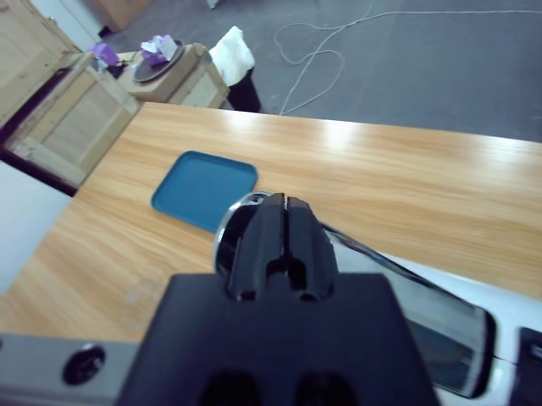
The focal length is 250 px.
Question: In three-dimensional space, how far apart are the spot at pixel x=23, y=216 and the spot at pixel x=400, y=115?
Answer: 168.8 centimeters.

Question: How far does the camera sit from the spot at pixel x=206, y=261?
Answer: 47.5 centimeters.

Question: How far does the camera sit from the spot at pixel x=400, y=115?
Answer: 142.9 centimeters.

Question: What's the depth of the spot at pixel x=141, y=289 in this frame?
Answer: 49.0 centimeters.

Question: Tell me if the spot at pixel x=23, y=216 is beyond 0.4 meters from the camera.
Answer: Yes.

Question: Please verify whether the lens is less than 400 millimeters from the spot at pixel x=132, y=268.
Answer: No.

